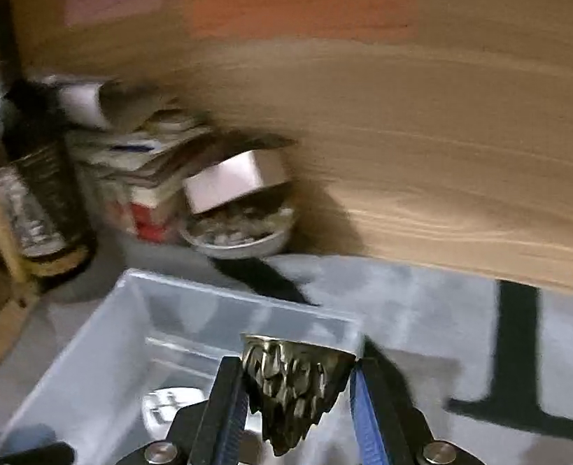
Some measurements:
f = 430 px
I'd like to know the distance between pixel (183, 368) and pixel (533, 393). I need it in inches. It's about 10.1 inches.
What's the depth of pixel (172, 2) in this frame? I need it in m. Estimated at 0.368 meters.
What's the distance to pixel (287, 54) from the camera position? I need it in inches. I'd say 14.2 inches.
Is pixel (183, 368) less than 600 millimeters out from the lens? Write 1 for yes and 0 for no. 1
